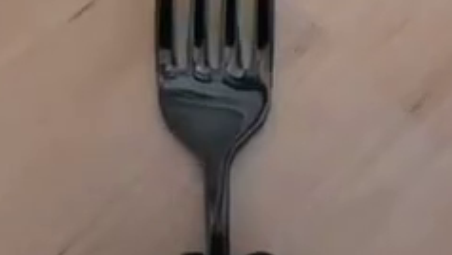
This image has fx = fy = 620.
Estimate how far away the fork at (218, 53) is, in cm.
10.7
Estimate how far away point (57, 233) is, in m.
0.103
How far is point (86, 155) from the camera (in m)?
0.105
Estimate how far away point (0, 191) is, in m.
0.104
